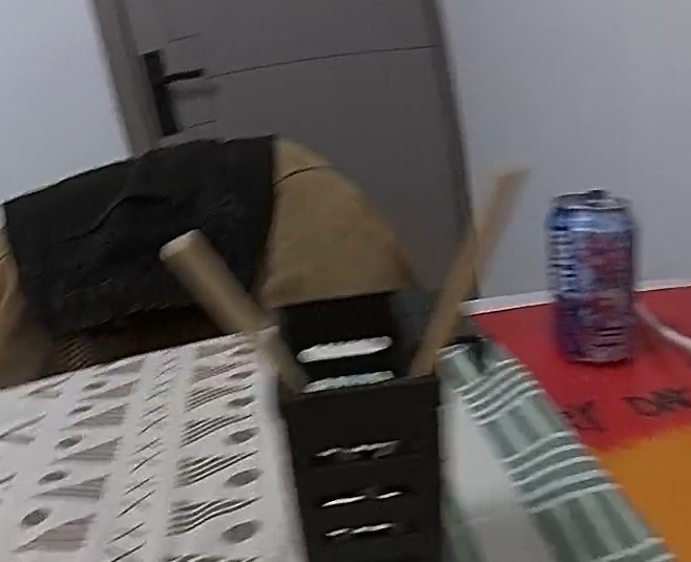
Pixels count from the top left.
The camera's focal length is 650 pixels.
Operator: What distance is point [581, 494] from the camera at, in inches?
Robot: Around 11.1 in
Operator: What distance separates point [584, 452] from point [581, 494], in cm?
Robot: Around 3.1 cm
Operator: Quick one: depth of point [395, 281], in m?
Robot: Around 0.657 m
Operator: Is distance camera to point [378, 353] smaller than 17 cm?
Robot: Nope
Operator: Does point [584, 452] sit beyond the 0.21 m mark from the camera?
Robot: Yep
